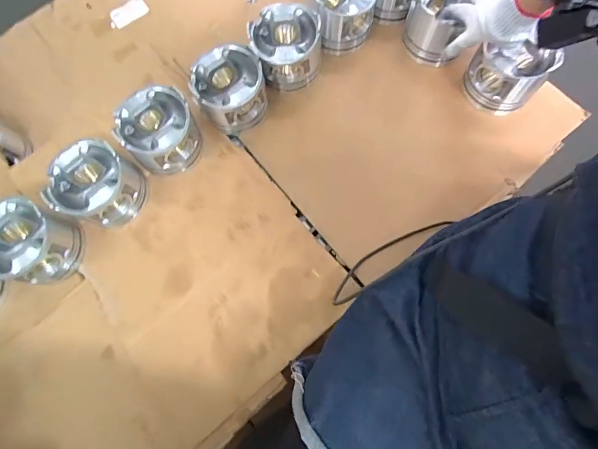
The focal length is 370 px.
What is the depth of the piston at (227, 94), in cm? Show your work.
Edges: (227, 43), (227, 134)
Actual span ≈ 15.0 cm
Span in the image = 134 - 43 = 91 px
Distance = focal length × actual span / span in the image = 370 × 15.0 / 91 = 61.0 cm
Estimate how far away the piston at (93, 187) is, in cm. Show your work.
Edges: (49, 166), (146, 198)
Actual span ≈ 15.5 cm
Span in the image = √((146 - 49)² + (198 - 166)²) = 102 px
Distance = focal length × actual span / span in the image = 370 × 15.5 / 102 = 56.2 cm
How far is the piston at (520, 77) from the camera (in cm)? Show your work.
Edges: (468, 65), (561, 65)
Actual span ≈ 14.6 cm
Span in the image = 561 - 468 = 93 px
Distance = focal length × actual span / span in the image = 370 × 14.6 / 93 = 58.1 cm
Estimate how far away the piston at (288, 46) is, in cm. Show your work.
Edges: (282, 2), (282, 91)
Actual span ≈ 14.7 cm
Span in the image = 91 - 2 = 89 px
Distance = focal length × actual span / span in the image = 370 × 14.7 / 89 = 61.1 cm
